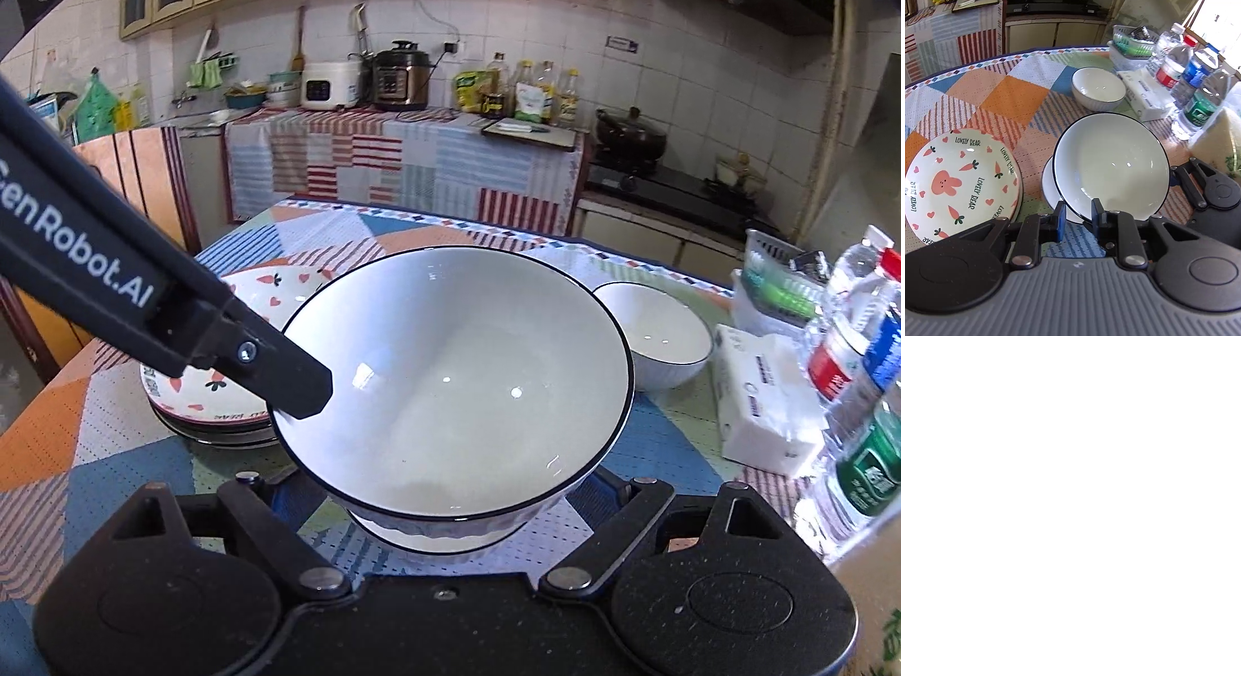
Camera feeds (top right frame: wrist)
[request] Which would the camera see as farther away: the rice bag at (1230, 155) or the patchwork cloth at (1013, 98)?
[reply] patchwork cloth
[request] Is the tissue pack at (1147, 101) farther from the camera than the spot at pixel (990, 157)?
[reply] yes
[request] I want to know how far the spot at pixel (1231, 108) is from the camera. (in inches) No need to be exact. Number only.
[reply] 11
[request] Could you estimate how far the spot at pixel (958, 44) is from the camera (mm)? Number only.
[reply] 831
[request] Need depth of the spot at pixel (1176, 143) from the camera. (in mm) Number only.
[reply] 410
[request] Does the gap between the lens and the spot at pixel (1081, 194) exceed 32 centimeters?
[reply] no
